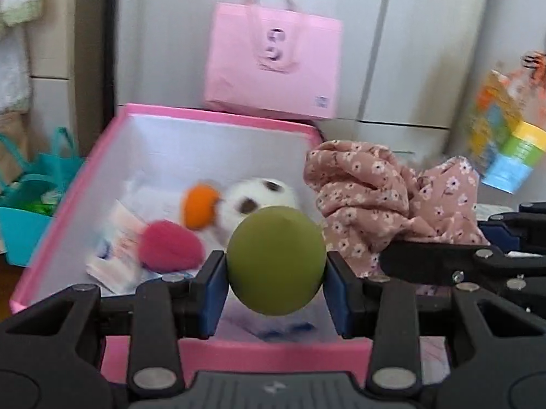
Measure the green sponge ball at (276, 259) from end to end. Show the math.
True size ≈ 3.8 cm
Edge pixels: (276, 206), (276, 315)
Size in the image = 315 − 206 = 109 px
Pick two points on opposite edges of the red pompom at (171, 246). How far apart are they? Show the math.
True size ≈ 5.6 cm
Edge pixels: (139, 246), (203, 246)
Size in the image = 203 − 139 = 64 px
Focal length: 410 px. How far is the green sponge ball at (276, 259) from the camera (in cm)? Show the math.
Distance from the camera = focal length × true size / size in the image = 410 × 3.8 / 109 = 14.3 cm
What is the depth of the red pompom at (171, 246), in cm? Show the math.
Distance from the camera = focal length × true size / size in the image = 410 × 5.6 / 64 = 35.9 cm
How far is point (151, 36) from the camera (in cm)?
98.4
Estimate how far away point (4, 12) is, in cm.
80.7
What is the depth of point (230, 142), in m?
0.441
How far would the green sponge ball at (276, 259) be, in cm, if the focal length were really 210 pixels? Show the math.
Distance from the camera = focal length × true size / size in the image = 210 × 3.8 / 109 = 7.3 cm
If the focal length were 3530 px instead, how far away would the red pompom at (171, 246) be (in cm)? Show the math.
Distance from the camera = focal length × true size / size in the image = 3530 × 5.6 / 64 = 308.9 cm
